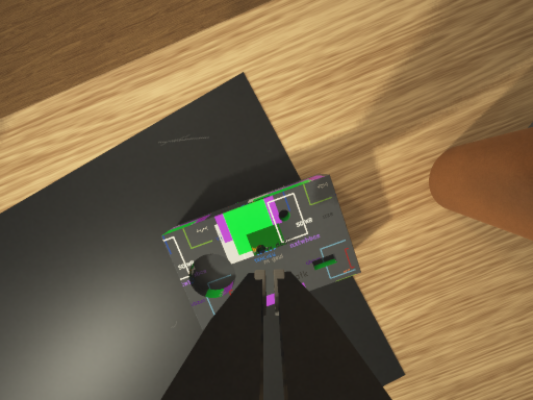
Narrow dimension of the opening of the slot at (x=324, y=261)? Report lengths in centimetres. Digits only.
0.7
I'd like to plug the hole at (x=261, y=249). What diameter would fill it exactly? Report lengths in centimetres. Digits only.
0.7
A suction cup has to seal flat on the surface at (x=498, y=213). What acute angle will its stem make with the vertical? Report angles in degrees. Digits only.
83
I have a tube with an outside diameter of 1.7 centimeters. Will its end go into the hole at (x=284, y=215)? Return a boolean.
False
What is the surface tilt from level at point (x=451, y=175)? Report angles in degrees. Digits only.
84
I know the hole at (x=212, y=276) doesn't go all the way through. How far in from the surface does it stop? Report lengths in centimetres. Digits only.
1.2
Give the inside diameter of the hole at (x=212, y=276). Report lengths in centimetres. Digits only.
3.3
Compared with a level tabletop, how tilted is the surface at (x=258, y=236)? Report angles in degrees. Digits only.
0
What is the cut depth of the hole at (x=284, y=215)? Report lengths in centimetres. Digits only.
1.2
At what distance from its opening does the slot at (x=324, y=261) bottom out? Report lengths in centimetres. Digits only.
0.7
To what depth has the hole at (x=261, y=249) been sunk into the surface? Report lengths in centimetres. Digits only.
0.5
